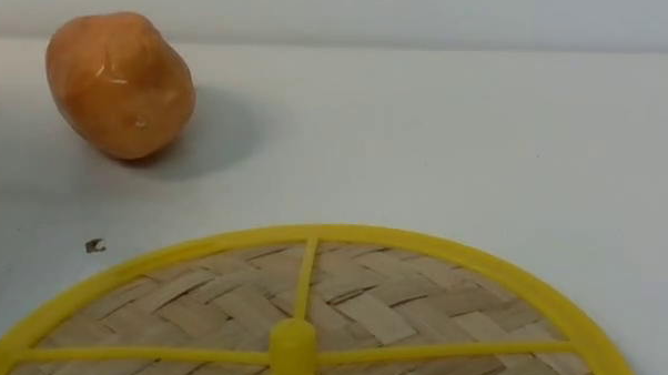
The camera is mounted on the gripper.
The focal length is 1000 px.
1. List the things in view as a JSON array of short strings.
["orange-brown lumpy object", "round woven item with yellow rim", "small dark speck", "white surface"]
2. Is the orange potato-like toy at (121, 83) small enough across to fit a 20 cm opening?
Yes
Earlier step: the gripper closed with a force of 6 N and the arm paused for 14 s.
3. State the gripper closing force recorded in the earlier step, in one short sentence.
The gripper closed with a force of 6 N.
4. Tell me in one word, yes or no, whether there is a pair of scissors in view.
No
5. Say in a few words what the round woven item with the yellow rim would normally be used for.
Covering a container or basket
